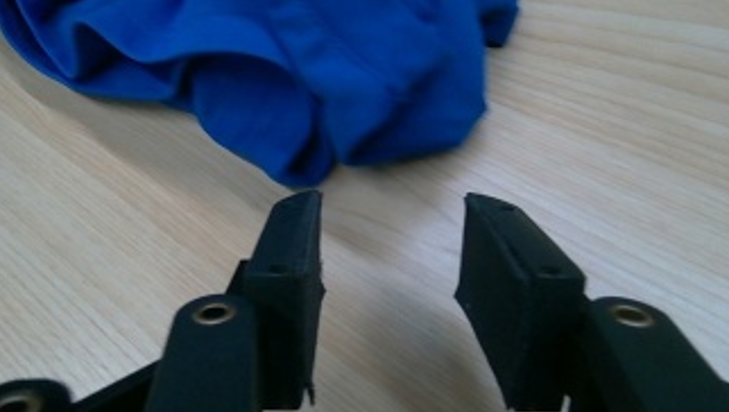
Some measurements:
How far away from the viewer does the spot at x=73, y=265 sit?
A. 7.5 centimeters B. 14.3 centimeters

B

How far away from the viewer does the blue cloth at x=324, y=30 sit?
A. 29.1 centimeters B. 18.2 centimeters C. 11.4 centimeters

C

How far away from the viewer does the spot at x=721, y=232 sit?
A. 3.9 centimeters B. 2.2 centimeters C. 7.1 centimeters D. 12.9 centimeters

D

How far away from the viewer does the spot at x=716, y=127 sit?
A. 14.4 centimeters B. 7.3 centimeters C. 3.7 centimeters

A

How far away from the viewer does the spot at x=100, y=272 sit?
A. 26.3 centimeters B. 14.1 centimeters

B

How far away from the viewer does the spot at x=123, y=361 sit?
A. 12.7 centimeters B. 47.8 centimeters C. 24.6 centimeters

A

